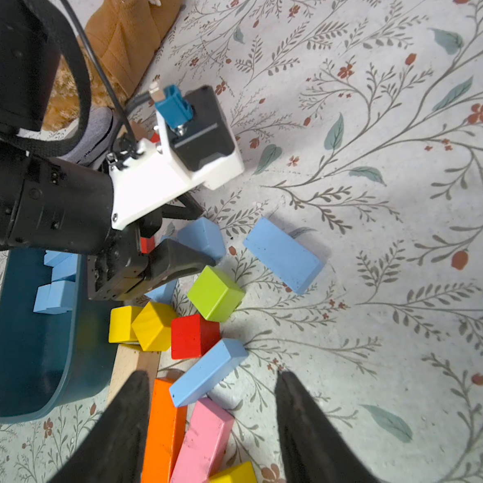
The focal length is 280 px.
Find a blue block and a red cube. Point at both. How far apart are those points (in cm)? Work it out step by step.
Blue block: at (274, 247), depth ≈ 21.8 cm
Red cube: at (195, 333), depth ≈ 21.8 cm
Offset across the image ≈ 8.9 cm
Depth offset = 21.8 - 21.8 = 0.0 cm
Distance = √(offset across the image² + depth offset²) = √(8.9² + 0.0²) = 8.9 cm
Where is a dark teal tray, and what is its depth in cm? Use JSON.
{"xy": [49, 362], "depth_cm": 34.9}
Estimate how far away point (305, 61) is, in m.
0.275
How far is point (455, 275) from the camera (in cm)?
16.5
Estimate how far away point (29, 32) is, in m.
0.127
